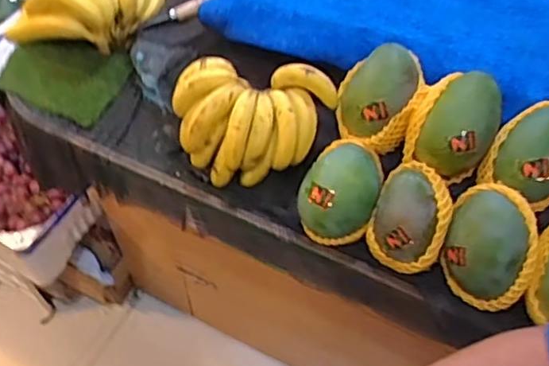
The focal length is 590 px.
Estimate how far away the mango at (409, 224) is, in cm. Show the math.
Edges: (430, 167), (392, 269)
True size ≈ 14.6 cm
Size in the image = √((430 - 392)² + (269 - 167)²) = 109 px
Depth = focal length × true size / size in the image = 590 × 14.6 / 109 = 79.0 cm
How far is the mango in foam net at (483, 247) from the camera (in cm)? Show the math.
Edges: (490, 183), (490, 312)
True size ≈ 16.9 cm
Size in the image = 312 - 183 = 129 px
Depth = focal length × true size / size in the image = 590 × 16.9 / 129 = 77.3 cm
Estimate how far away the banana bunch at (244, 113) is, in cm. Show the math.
Edges: (171, 106), (336, 106)
True size ≈ 24.1 cm
Size in the image = 336 - 171 = 165 px
Depth = focal length × true size / size in the image = 590 × 24.1 / 165 = 86.2 cm
